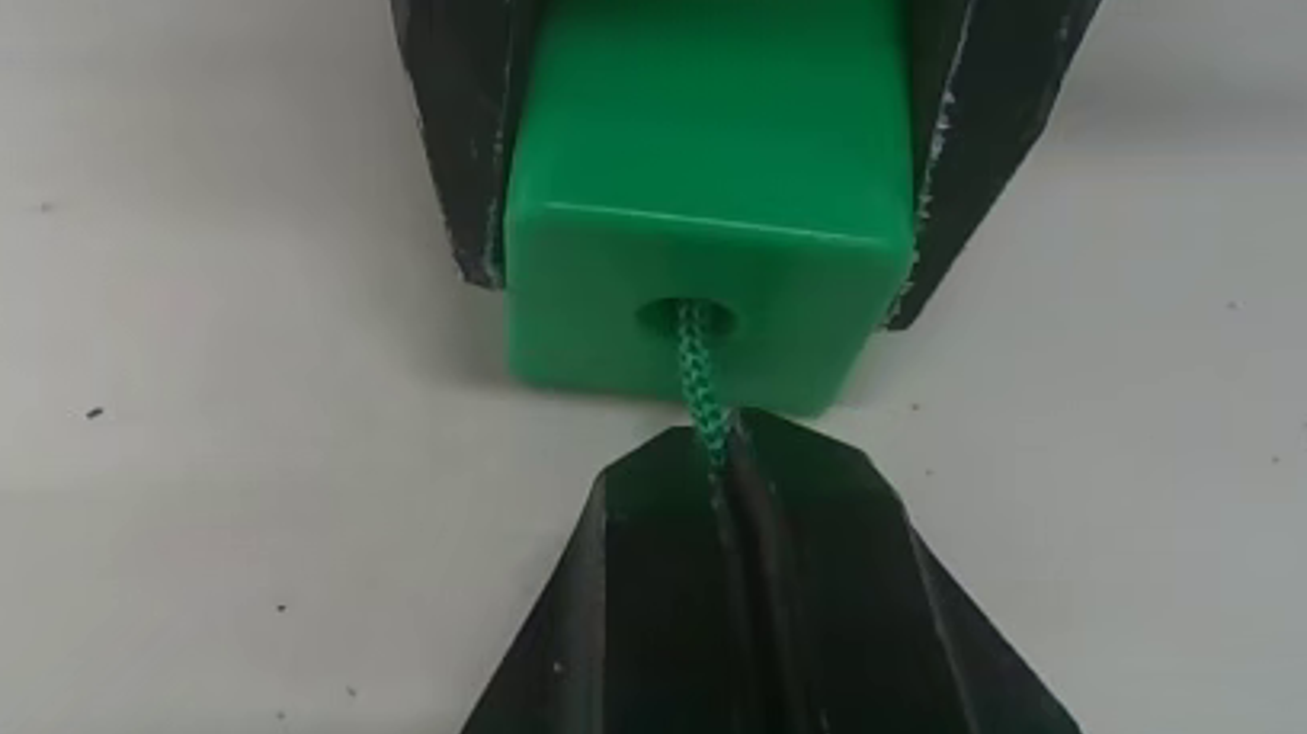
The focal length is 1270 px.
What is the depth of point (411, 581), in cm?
9.6
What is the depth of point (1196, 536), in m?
0.10
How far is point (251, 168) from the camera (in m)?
0.11
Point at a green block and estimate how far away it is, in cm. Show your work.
Location: (715, 139)
Edges: (521, 141), (909, 183)
Span in the image = sqrt((909 - 521)^2 + (183 - 141)^2) = 390 px
Physical span: about 2.6 cm
Distance = focal length * physical span / span in the image = 1270 * 2.6 / 390 = 8.5 cm
